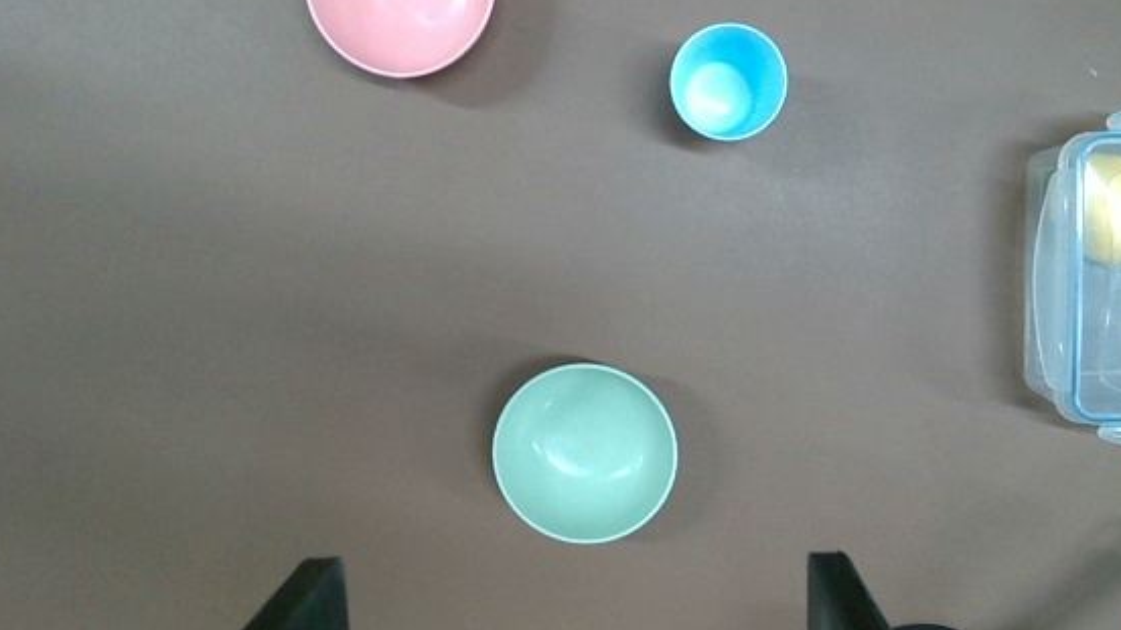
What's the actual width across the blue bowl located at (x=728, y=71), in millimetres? around 81 mm
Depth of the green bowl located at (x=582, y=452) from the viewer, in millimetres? around 619 mm
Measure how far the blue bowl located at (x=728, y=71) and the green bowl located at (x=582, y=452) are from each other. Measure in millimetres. around 314 mm
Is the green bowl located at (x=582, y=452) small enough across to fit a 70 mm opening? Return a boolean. false
